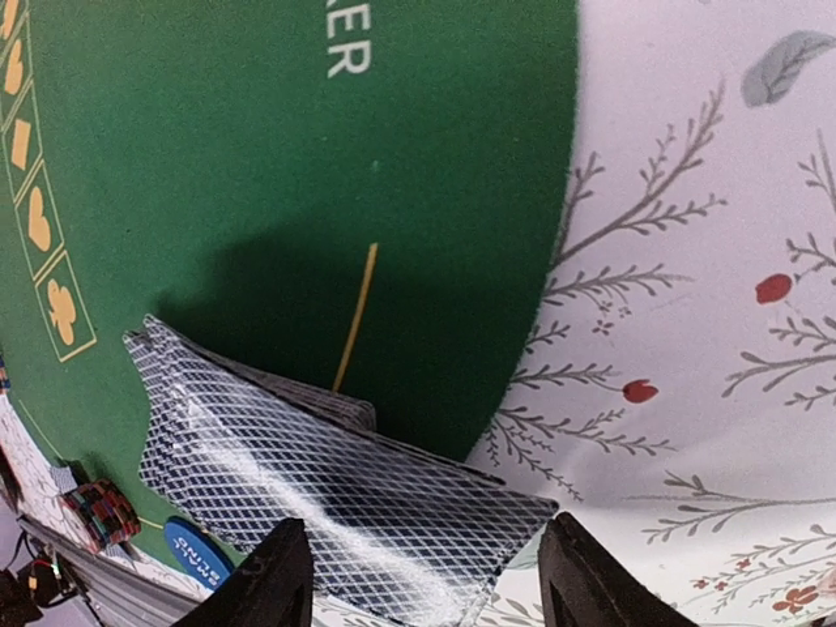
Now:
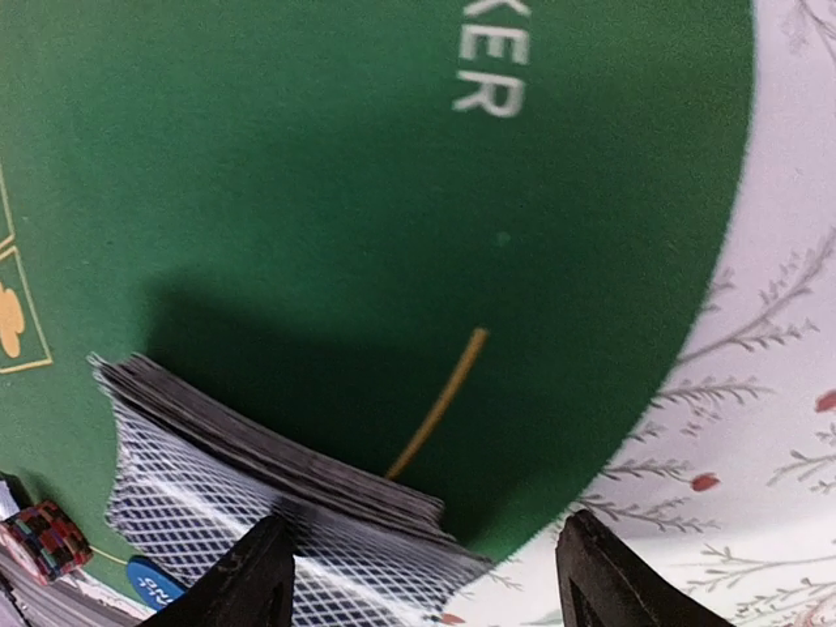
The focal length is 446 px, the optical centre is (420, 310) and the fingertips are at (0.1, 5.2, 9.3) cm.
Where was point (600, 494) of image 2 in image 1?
[525, 406]
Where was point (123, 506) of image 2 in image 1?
[154, 456]
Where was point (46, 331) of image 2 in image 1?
[91, 315]
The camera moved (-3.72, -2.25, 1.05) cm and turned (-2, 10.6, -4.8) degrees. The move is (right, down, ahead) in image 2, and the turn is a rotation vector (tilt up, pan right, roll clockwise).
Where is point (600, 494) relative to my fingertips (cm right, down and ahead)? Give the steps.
Same point in image 1: (525, 406)
Lens distortion: too large to triangulate
Depth ≈ 8.9 cm
Right of the camera ≈ 4.1 cm
Down from the camera ≈ 4.1 cm
From the fingertips = (right, down, depth) − fingertips = (4.1, 4.1, 8.9) − (0.1, 5.2, 9.3) = (4.0, -1.1, -0.4) cm
Between the fingers? maybe
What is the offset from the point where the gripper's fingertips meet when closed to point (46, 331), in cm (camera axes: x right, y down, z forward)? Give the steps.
Same point in image 1: (91, 315)
Lens distortion: large, but it has little effect on this depth
Without the rotation = (91, 315) rotated by (2, -10.6, 4.8) degrees = (-57, 262)
Shift in x = -57 − 46 = -103 px
Pixels from centre = -57 − 420 = -477 px
Depth = (focal length × move right − pixels from centre × move ahead) ÷ shift = (446 × (-3.72) − (-477) × 1.05) ÷ (-103) = (-1659.12 − (-500.85)) ÷ (-103) = -1158.27 ÷ (-103) = 11.2 cm
Right of the camera ≈ -12.5 cm
Down from the camera ≈ 0.7 cm
From the fingertips = (right, down, depth) − fingertips = (-12.5, 0.7, 11.2) − (0.1, 5.2, 9.3) = (-12.6, -4.5, 1.9) cm
Between the fingers? no
